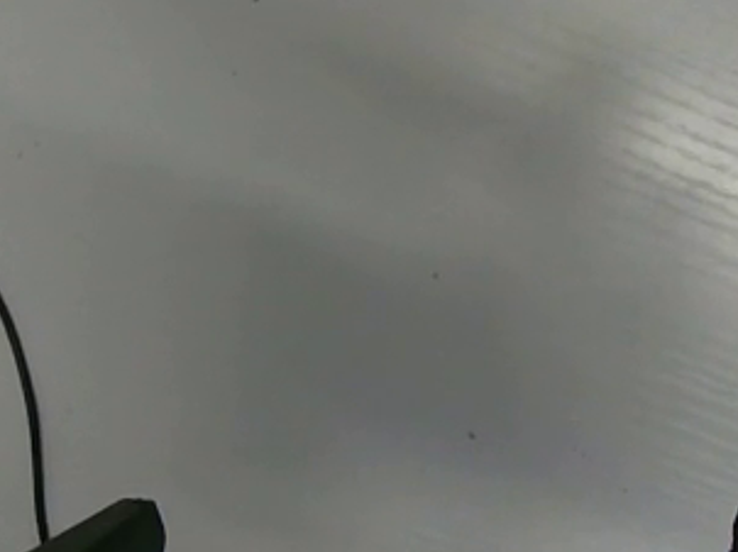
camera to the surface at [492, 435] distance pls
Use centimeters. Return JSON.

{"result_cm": 26.2}

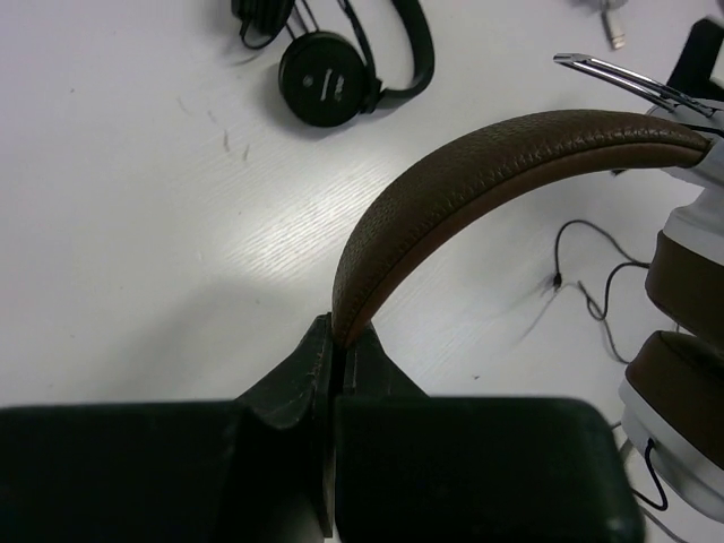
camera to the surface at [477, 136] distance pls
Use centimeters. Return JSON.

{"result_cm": 11.2}

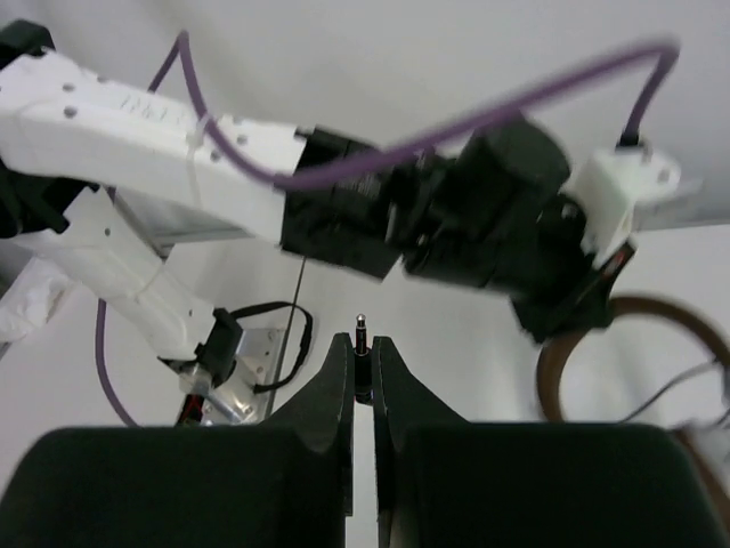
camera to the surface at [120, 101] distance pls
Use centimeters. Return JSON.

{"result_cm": 26.2}

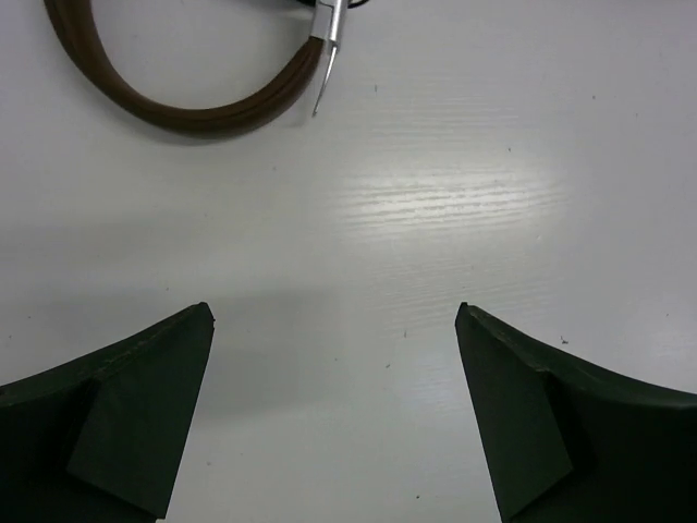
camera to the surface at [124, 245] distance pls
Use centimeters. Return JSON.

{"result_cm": 24.7}

